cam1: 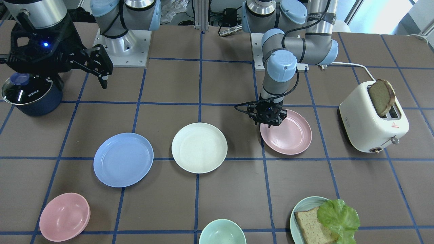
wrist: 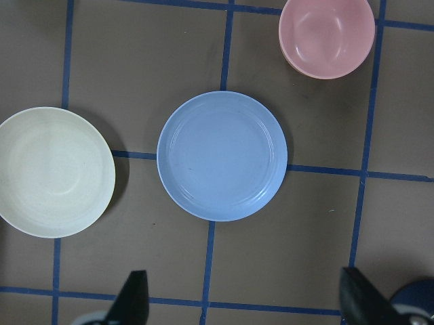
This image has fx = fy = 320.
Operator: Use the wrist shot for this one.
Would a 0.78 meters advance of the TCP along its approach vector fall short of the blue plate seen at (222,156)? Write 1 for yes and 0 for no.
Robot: 0
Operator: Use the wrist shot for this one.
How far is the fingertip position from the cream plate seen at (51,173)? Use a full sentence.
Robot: The cream plate seen at (51,173) is located 0.437 meters from the end effector's fingertips.
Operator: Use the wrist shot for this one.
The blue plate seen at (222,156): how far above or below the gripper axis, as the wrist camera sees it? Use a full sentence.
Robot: The up/down move of the end effector in its own frame that lines it up with the blue plate seen at (222,156) is 0.030 meters up.
